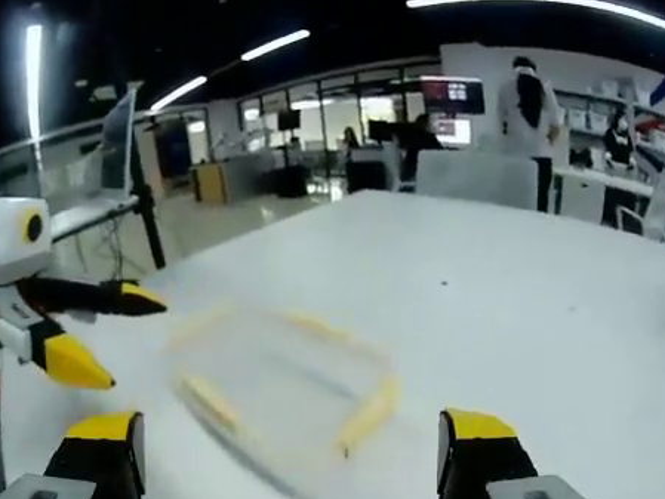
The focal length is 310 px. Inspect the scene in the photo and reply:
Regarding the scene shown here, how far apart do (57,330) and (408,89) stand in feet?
19.826

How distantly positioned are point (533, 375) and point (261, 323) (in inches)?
13.14

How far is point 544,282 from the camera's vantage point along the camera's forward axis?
434mm

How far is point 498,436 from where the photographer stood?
7.8 cm

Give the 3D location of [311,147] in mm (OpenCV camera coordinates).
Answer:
(-338, -1849, 5467)

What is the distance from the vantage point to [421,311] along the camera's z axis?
394 millimetres

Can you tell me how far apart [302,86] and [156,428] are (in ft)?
19.471

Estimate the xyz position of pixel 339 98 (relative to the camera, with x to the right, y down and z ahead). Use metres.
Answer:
(0.205, -2.734, 5.238)

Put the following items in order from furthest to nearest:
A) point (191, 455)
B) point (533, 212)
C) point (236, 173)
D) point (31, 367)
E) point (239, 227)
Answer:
point (236, 173) → point (239, 227) → point (533, 212) → point (31, 367) → point (191, 455)

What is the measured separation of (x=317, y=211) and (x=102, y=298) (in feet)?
2.424

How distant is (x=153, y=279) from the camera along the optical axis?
1.785 ft

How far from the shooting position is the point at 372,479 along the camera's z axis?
0.604ft

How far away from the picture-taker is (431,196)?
3.589 feet

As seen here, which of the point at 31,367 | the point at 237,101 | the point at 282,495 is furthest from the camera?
the point at 237,101

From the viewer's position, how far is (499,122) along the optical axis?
7.029 feet

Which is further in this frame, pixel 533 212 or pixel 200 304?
pixel 533 212

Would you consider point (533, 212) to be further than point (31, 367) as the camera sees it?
Yes

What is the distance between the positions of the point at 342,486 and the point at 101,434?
18.1 cm

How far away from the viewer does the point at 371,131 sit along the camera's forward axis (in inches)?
187.01

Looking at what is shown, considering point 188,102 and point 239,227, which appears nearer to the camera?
point 239,227

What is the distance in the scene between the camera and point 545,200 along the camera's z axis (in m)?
2.106

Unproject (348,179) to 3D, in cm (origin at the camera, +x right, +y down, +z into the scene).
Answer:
(25.9, -104.5, 465.3)

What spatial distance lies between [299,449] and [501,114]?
2658 mm
